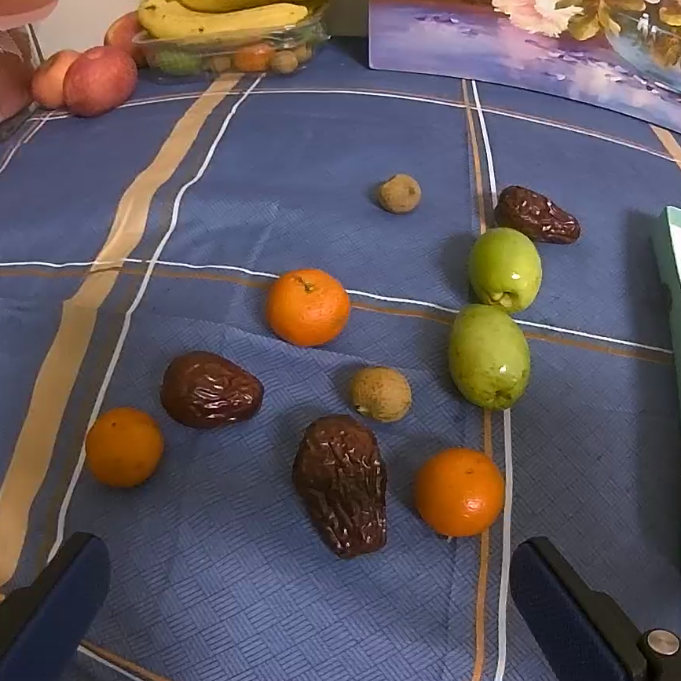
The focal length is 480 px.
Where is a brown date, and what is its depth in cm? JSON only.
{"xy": [203, 393], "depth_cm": 20.2}
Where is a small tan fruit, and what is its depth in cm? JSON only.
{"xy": [378, 389], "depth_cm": 20.1}
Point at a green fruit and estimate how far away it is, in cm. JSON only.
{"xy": [487, 354], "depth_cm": 19.1}
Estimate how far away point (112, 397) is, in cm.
23.0
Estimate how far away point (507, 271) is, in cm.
21.4
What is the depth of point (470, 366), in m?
0.19
